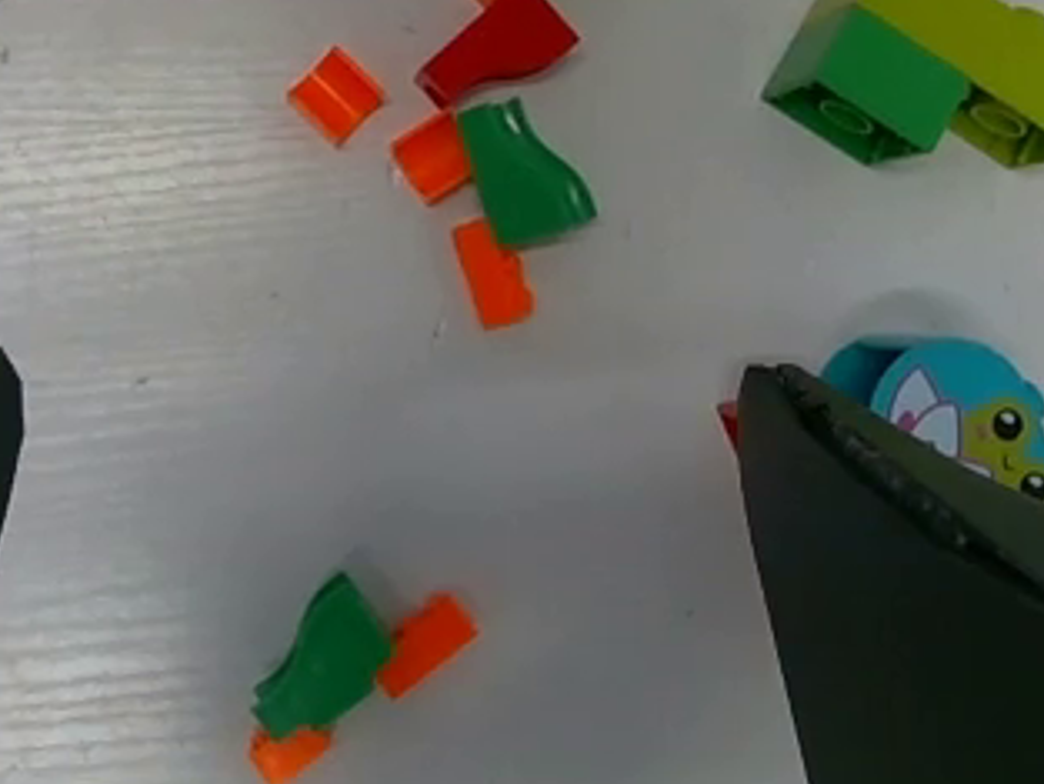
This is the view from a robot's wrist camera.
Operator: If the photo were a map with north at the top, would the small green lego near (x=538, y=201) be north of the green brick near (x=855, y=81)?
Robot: no
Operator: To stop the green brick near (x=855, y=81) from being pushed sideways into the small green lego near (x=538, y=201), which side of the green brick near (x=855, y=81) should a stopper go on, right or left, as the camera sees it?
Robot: left
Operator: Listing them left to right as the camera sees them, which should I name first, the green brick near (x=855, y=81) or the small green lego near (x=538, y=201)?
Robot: the small green lego
